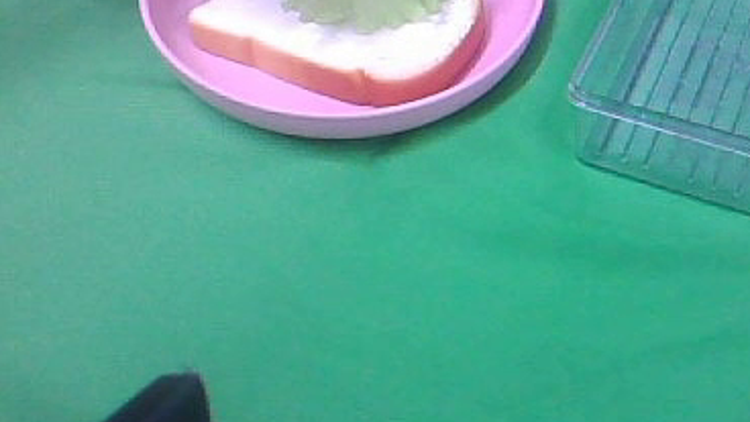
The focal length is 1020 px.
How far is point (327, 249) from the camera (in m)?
0.443
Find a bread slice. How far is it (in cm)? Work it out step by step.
Location: (394, 66)
Edge pixels: (189, 19), (479, 48)
Size in pixels = √((479 − 189)² + (48 − 19)²) = 291 px
Real size ≈ 14.5 cm
Distance = focal length × real size / size in pixels = 1020 × 14.5 / 291 = 50.8 cm
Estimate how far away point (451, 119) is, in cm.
49.4
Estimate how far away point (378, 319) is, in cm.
42.0
